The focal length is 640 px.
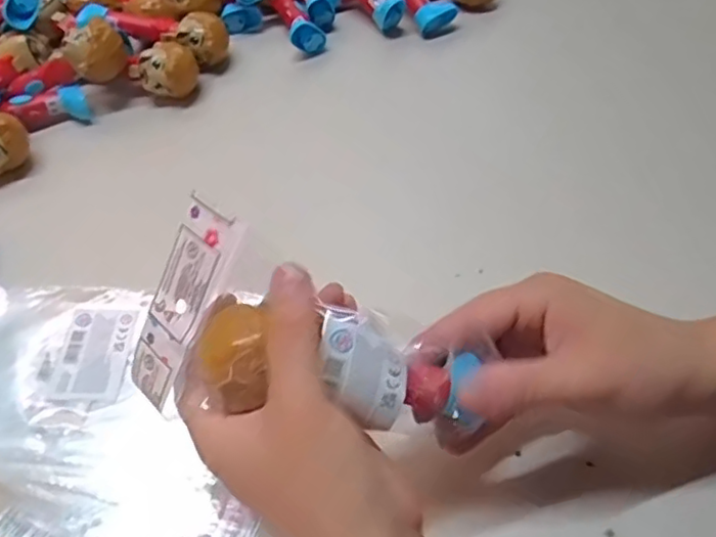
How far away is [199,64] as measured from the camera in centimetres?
54.7

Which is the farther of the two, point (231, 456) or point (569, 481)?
point (569, 481)

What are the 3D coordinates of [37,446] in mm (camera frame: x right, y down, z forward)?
(-173, 96, 344)

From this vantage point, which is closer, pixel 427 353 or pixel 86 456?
pixel 427 353

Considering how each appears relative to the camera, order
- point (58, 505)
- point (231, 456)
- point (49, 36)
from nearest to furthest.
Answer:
1. point (231, 456)
2. point (58, 505)
3. point (49, 36)

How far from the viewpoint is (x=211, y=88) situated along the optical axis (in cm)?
56.1

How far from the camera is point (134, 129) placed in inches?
21.35

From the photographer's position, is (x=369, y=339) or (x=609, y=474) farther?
(x=609, y=474)

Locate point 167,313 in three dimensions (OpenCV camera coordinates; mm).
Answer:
(-82, 19, 274)

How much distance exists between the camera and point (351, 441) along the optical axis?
0.243 metres

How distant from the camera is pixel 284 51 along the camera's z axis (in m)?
0.575

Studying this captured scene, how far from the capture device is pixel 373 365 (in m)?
0.267

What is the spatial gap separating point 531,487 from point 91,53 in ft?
1.441

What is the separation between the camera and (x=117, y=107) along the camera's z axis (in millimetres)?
540

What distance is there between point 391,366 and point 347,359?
19mm

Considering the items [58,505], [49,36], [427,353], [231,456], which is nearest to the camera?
[231,456]

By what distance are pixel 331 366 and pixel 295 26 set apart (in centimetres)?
38.8

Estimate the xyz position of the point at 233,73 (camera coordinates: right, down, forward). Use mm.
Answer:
(-111, -175, 567)

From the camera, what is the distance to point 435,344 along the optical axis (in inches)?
11.58

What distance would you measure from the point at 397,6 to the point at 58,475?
0.460 m

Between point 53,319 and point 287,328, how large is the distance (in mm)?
213

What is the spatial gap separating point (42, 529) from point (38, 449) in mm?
41

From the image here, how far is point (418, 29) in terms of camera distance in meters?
0.592
